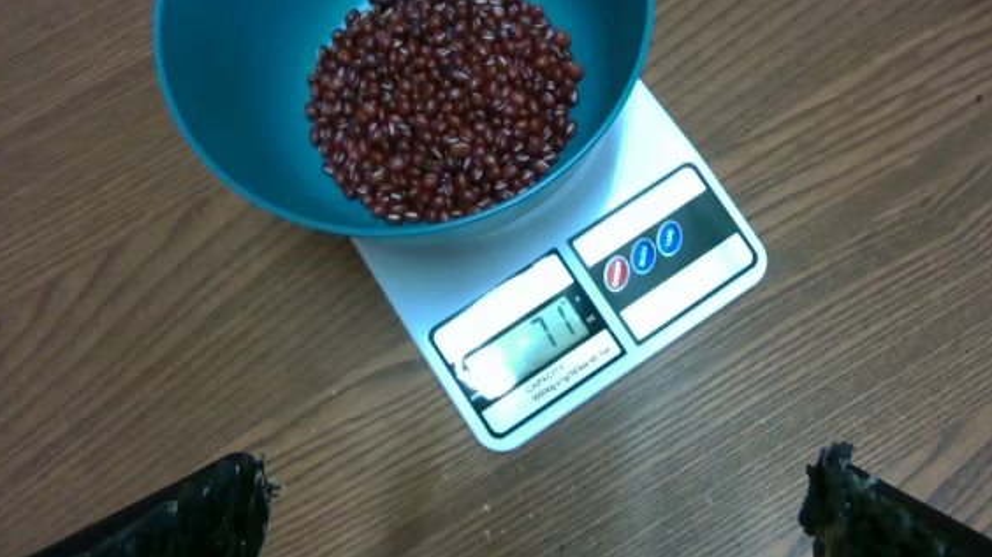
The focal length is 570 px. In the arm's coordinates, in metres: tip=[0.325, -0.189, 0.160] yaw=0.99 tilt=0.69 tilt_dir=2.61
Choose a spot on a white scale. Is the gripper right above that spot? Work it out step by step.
White scale: pixel (537, 304)
Going straight down, the gripper lands at: (557, 448)
Offset right in the picture ≈ -0.009 m
Offset up in the picture ≈ 0.061 m
Picture right, in the arm's axes = (cos(yaw), sin(yaw)) = (cos(0.99), sin(0.99)) = (0.549, 0.836)
Picture up, in the arm's axes = (-sin(yaw), cos(yaw)) = (-0.836, 0.549)
Move = offset right × picture right + offset up × picture up = -0.009 × (0.549, 0.836) + 0.061 × (-0.836, 0.549) = (-0.056, 0.026) m
Goal = tip + move = (0.325, -0.189) + (-0.056, 0.026) = (0.269, -0.163) m
Distance to move = √((-0.056)² + 0.026²) = 0.062 m
Lined up (within 0.02 m)? 0.062 ≥ 0.02, so no
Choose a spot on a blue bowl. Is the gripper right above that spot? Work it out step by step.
Blue bowl: pixel (245, 21)
Going straight down, the gripper lands at: (557, 448)
Offset right in the picture ≈ -0.122 m
Offset up in the picture ≈ 0.162 m
Picture right, in the arm's axes = (cos(yaw), sin(yaw)) = (cos(0.99), sin(0.99)) = (0.549, 0.836)
Picture up, in the arm's axes = (-sin(yaw), cos(yaw)) = (-0.836, 0.549)
Move = offset right × picture right + offset up × picture up = -0.122 × (0.549, 0.836) + 0.162 × (-0.836, 0.549) = (-0.202, -0.013) m
Goal = tip + move = (0.325, -0.189) + (-0.202, -0.013) = (0.123, -0.202) m
Distance to move = √((-0.202)² + (-0.013)²) = 0.202 m
Lined up (within 0.02 m)? 0.202 ≥ 0.02, so no
